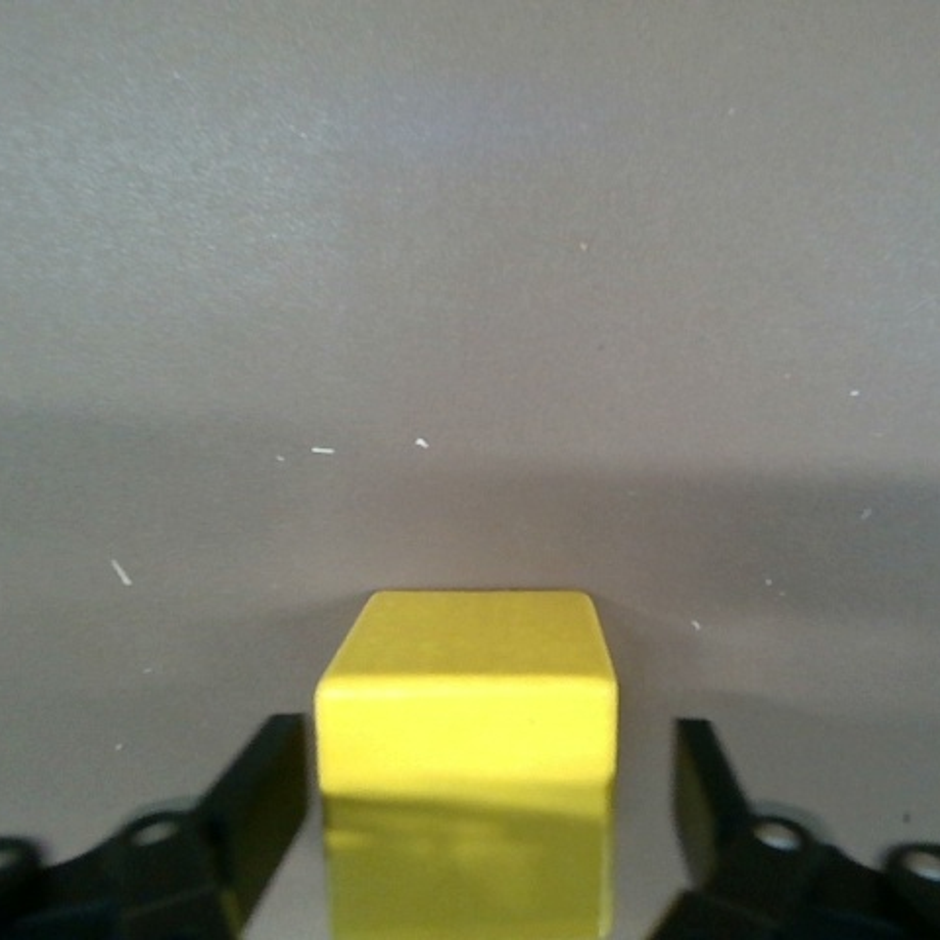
- range to the yellow block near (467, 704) from gripper tips: 4.7 centimeters
